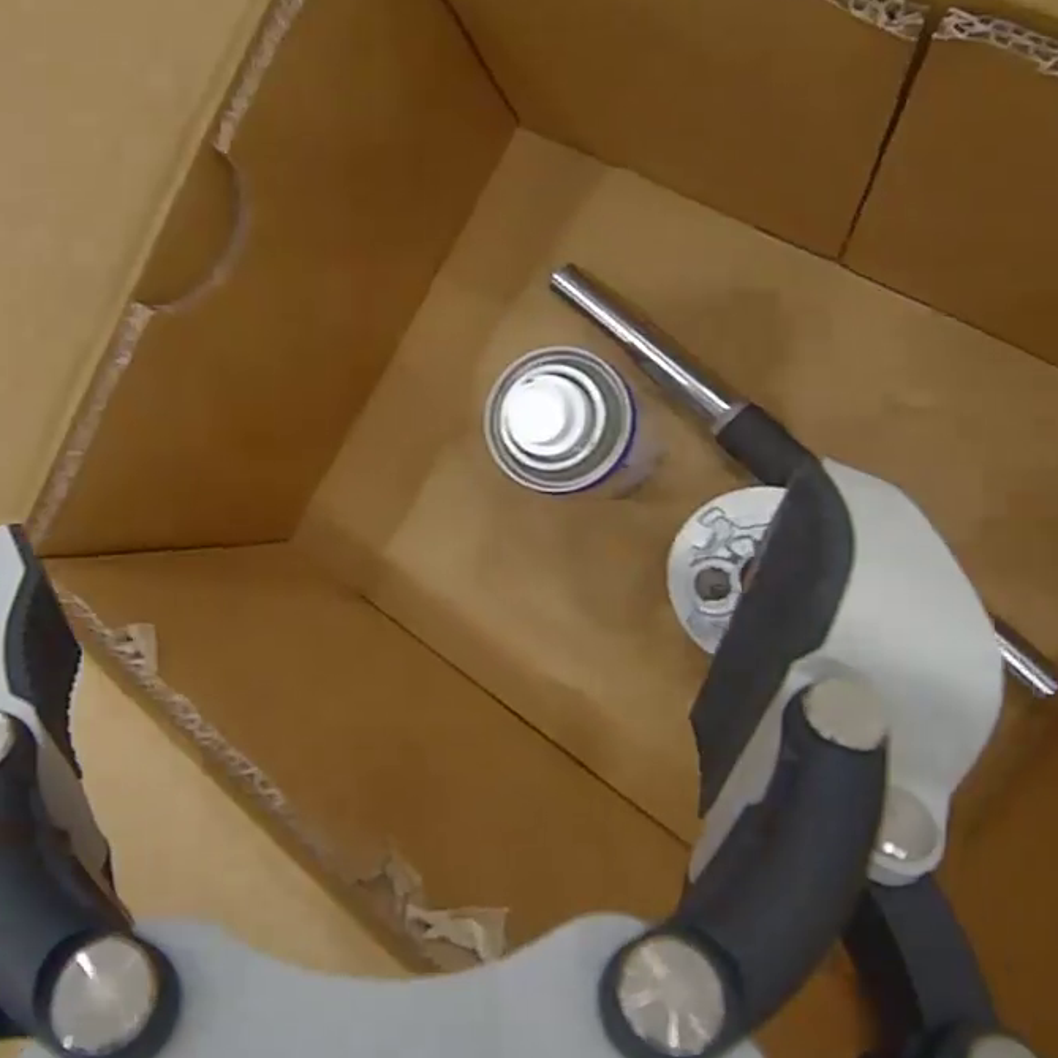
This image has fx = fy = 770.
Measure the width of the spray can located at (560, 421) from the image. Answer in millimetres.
The estimated width of the spray can located at (560, 421) is 45 mm.

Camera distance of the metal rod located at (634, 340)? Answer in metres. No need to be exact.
The metal rod located at (634, 340) lies at roughly 0.30 m from the camera.

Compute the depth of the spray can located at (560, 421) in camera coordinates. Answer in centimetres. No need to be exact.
Seen from the camera, the spray can located at (560, 421) lies at a depth of 22 cm.

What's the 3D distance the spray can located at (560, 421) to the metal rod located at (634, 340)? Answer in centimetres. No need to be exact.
The direct distance between the spray can located at (560, 421) and the metal rod located at (634, 340) works out to 10 cm.

